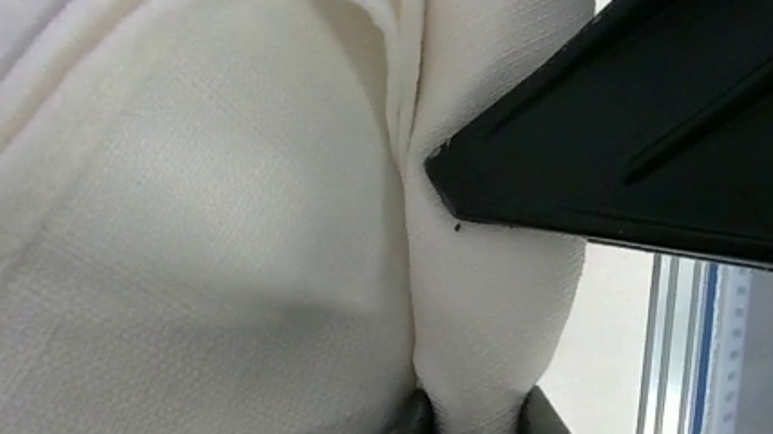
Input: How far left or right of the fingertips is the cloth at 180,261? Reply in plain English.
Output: The off-center distance of the cloth at 180,261 from the gripper centerline is 42 mm left.
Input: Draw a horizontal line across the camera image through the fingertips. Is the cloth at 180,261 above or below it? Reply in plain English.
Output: The cloth at 180,261 appears above the fingertips in the camera image.
